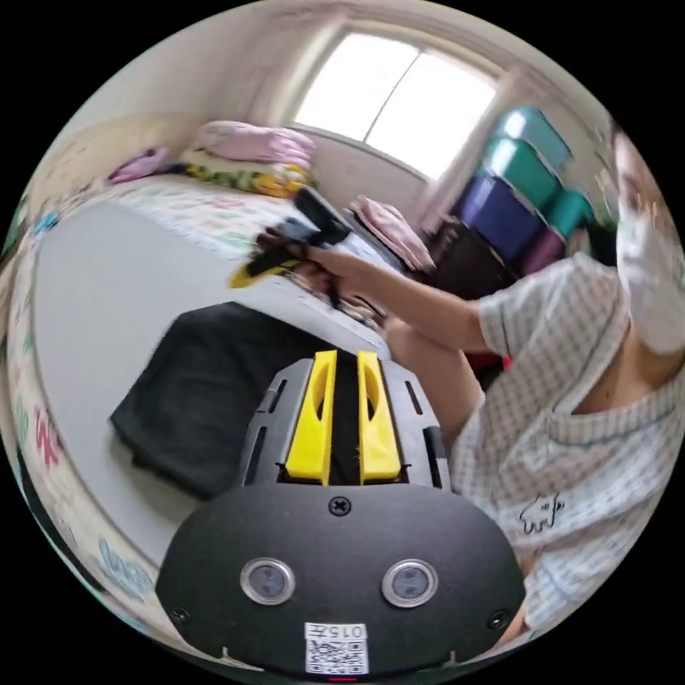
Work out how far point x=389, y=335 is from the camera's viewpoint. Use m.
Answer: 0.436 m.
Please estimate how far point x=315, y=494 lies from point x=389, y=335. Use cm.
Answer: 40.7 cm.
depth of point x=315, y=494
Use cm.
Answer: 4.9 cm.
